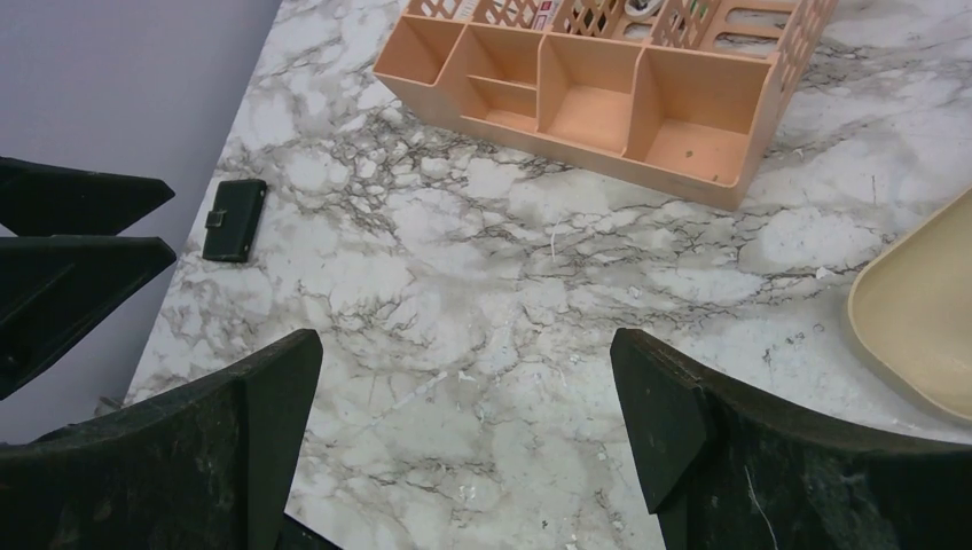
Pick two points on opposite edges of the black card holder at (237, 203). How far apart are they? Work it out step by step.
True size ≈ 10.4 cm
Edges: (222, 261), (242, 180)
Apparent size = √((242 - 222)² + (261 - 180)²) = 83 px
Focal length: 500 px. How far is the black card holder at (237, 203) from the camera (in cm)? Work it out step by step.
Distance = focal length × true size / apparent size = 500 × 10.4 / 83 = 62.7 cm
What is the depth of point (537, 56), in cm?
40.8
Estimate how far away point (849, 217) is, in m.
0.327
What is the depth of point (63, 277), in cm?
20.6
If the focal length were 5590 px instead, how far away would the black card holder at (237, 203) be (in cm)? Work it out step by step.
Distance = focal length × true size / apparent size = 5590 × 10.4 / 83 = 700.4 cm
